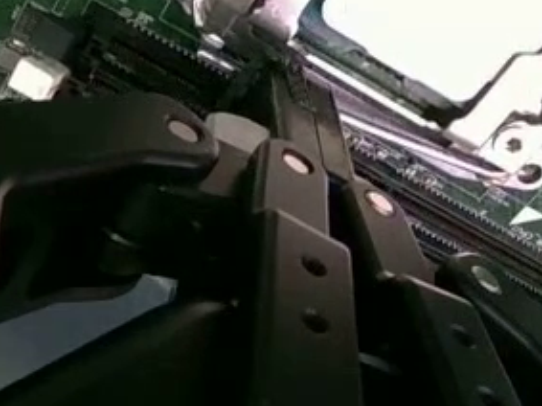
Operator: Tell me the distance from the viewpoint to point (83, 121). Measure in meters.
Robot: about 0.103 m
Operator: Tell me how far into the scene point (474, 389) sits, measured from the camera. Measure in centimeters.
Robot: about 8.8 cm
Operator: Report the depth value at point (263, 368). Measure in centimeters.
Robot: about 7.6 cm
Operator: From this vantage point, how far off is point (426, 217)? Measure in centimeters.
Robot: about 18.4 cm
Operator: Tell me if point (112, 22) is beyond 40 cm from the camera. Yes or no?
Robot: no
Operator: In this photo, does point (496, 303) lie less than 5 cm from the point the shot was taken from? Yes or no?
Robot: no
